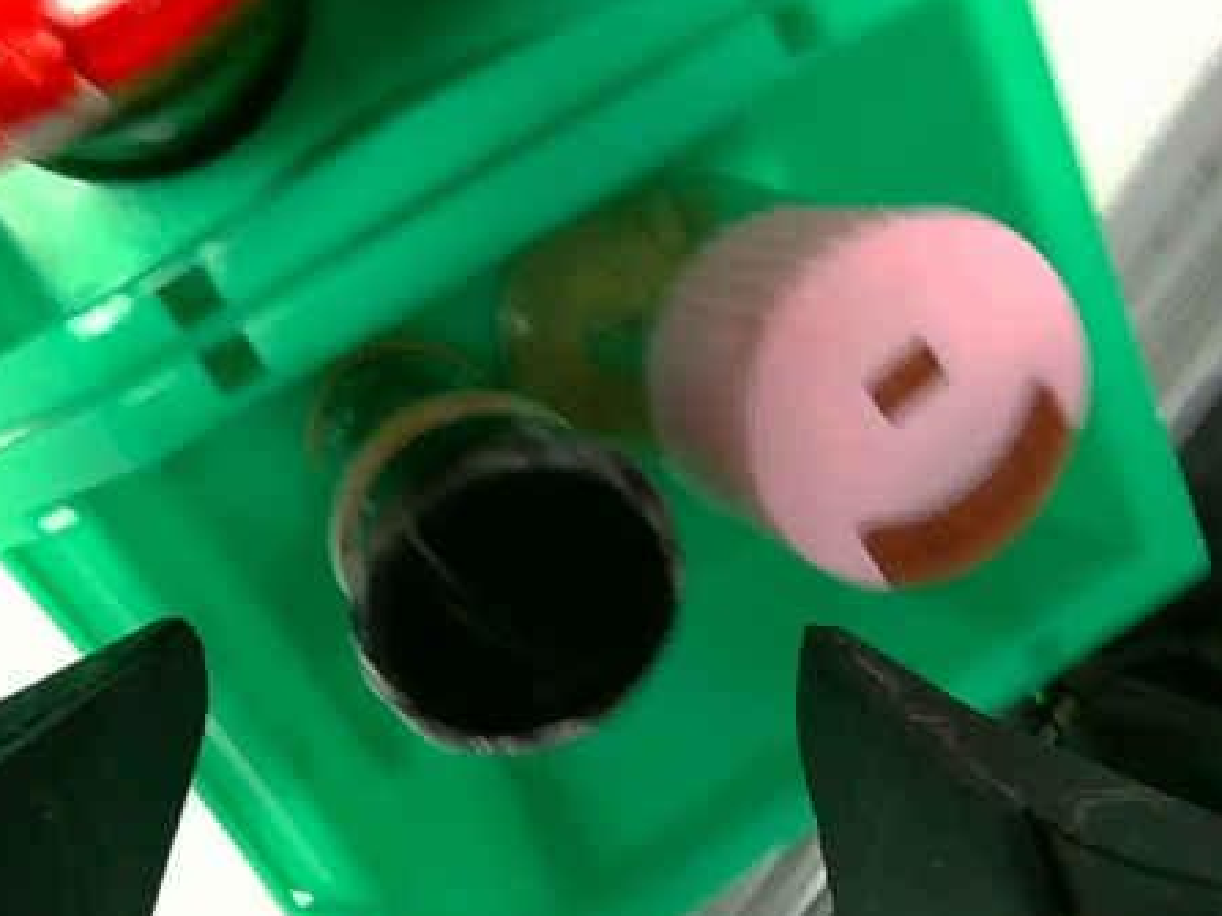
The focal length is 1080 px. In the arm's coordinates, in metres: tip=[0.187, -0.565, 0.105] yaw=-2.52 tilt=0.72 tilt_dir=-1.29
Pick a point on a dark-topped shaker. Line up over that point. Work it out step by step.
Dark-topped shaker: pixel (515, 578)
Where the gripper would land: (495, 647)
Offset right in the image ≈ -0.003 m
Offset up in the image ≈ 0.015 m
Image right, in the arm's axes = (cos(yaw), sin(yaw)) = (cos(-2.52), sin(-2.52)) = (-0.813, -0.582)
Image up, in the arm's axes = (-sin(yaw), cos(yaw)) = (0.582, -0.813)
Move = offset right · image right + offset up · image up = -0.003 · (-0.813, -0.582) + 0.015 · (0.582, -0.813) = (0.011, -0.010) m
Goal = tip + move = (0.187, -0.565) + (0.011, -0.010) = (0.198, -0.575) m
Distance to move = √(0.011² + (-0.010)²) = 0.015 m
Already lined up (within 0.02 m)? 0.015 < 0.02, so yes
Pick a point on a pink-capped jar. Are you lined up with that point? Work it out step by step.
Pink-capped jar: pixel (870, 395)
Where the gripper would land: (495, 647)
Offset right in the image ≈ 0.041 m
Offset up in the image ≈ 0.036 m
Image right, in the arm's axes = (cos(yaw), sin(yaw)) = (cos(-2.52), sin(-2.52)) = (-0.813, -0.582)
Image up, in the arm's axes = (-sin(yaw), cos(yaw)) = (0.582, -0.813)
Move = offset right · image right + offset up · image up = 0.041 · (-0.813, -0.582) + 0.036 · (0.582, -0.813) = (-0.012, -0.053) m
Goal = tip + move = (0.187, -0.565) + (-0.012, -0.053) = (0.175, -0.618) m
Distance to move = √((-0.012)² + (-0.053)²) = 0.054 m
Lined up (within 0.02 m)? 0.054 ≥ 0.02, so no
